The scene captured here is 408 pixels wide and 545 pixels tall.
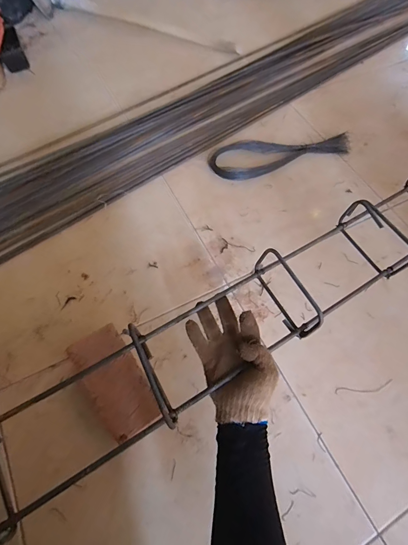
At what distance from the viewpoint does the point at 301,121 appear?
95.0 cm

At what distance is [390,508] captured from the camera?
0.519m

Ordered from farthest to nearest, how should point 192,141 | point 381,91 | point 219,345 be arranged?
1. point 381,91
2. point 192,141
3. point 219,345

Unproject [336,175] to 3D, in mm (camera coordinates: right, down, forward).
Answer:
(372, -272, 865)

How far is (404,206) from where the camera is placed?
2.702 ft

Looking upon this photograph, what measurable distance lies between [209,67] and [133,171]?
0.561 metres

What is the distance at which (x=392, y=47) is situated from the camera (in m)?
1.156

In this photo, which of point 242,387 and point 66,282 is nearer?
point 242,387

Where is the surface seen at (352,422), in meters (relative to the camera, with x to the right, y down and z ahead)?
(0.279, 0.282, 0.577)

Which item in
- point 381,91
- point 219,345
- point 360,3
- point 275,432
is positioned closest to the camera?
point 219,345

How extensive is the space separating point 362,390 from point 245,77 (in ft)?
3.250

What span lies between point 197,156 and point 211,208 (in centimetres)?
18.4

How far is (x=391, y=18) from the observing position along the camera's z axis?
126.2 centimetres

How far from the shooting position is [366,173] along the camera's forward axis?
869mm

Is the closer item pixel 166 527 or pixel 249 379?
pixel 249 379

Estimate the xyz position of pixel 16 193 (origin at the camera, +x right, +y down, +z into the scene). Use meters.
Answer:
(-0.472, -0.198, 0.771)

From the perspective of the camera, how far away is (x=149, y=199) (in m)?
0.799

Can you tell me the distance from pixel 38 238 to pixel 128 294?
0.267 m

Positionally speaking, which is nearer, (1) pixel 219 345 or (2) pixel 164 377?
(1) pixel 219 345

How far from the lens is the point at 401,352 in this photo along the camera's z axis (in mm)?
626

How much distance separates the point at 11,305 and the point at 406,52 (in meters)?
1.539

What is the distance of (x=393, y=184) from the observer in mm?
841

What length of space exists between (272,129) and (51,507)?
1.025 m
